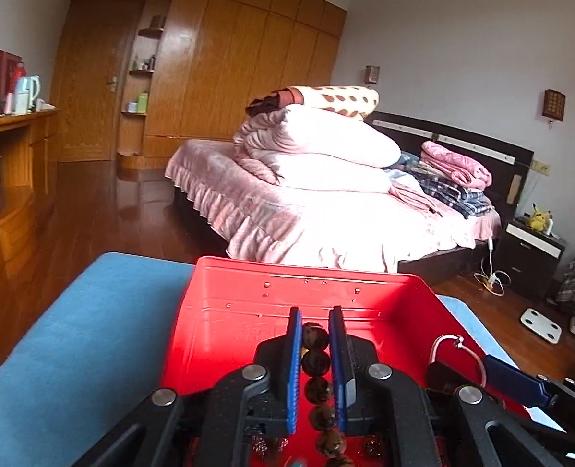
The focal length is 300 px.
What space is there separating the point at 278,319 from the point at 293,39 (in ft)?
12.323

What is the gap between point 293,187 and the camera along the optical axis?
1078 millimetres

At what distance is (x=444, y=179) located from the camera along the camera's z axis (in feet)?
5.137

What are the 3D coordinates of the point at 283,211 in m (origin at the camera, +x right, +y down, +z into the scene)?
(-0.013, -0.069, 0.930)

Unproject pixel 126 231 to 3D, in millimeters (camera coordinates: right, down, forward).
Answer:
(-993, -16, 1631)

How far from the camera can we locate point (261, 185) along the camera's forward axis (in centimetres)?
106.5

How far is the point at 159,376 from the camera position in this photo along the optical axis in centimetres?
21.1

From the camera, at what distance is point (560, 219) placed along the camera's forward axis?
151.6 centimetres

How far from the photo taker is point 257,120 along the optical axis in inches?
47.43

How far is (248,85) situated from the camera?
3.124 m

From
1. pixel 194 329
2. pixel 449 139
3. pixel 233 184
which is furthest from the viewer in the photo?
pixel 449 139

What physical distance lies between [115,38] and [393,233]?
363.8cm

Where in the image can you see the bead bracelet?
[317, 384]

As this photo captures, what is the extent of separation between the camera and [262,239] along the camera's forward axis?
976 mm

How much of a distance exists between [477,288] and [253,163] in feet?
5.138

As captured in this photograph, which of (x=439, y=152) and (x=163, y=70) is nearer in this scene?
(x=439, y=152)

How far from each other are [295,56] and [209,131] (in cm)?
143.3

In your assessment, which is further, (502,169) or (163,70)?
(163,70)
